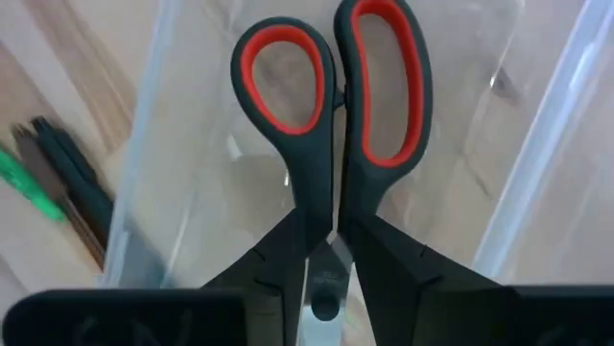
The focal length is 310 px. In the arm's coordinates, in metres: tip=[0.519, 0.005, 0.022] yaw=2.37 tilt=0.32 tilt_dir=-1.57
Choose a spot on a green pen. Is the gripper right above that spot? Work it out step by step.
Green pen: pixel (13, 172)
Spot straight below the gripper: (336, 227)
Offset right in the picture ~ -0.172 m
Offset up in the picture ~ 0.012 m
Picture right, in the arm's axes = (cos(yaw), sin(yaw)) = (cos(2.37), sin(2.37)) = (-0.717, 0.697)
Picture up, in the arm's axes = (-sin(yaw), cos(yaw)) = (-0.697, -0.717)
Move = offset right * picture right + offset up * picture up = -0.172 * (-0.717, 0.697) + 0.012 * (-0.697, -0.717) = (0.115, -0.128) m
New position = tip + move = (0.519, 0.005) + (0.115, -0.128) = (0.634, -0.123) m
Length of the move = sqrt(0.115**2 + (-0.128)**2) = 0.172 m
Lined up (within 0.02 m)? 0.172 >= 0.02, so no
